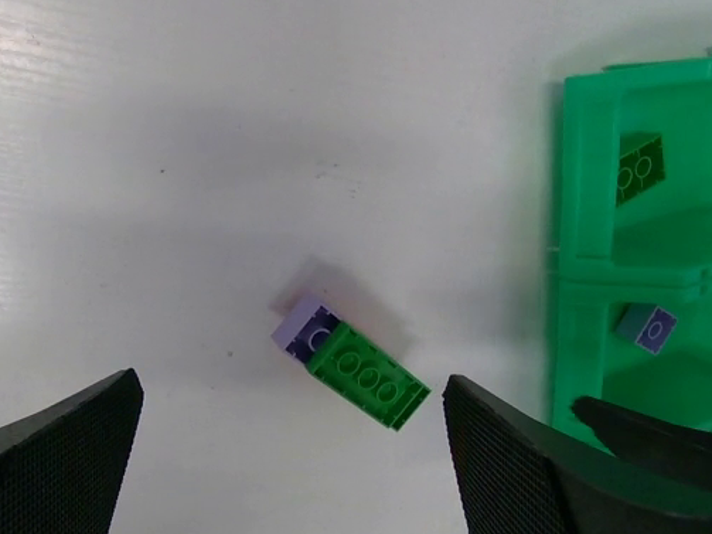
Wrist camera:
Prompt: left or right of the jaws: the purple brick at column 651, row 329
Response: Hmm, right.

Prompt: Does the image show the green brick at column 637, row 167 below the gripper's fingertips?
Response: No.

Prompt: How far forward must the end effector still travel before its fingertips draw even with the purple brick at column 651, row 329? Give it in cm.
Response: Roughly 17.0 cm.

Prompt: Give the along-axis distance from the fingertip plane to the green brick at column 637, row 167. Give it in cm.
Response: 21.4 cm along the approach axis.

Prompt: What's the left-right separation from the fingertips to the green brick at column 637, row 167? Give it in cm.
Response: That's 20.9 cm right.

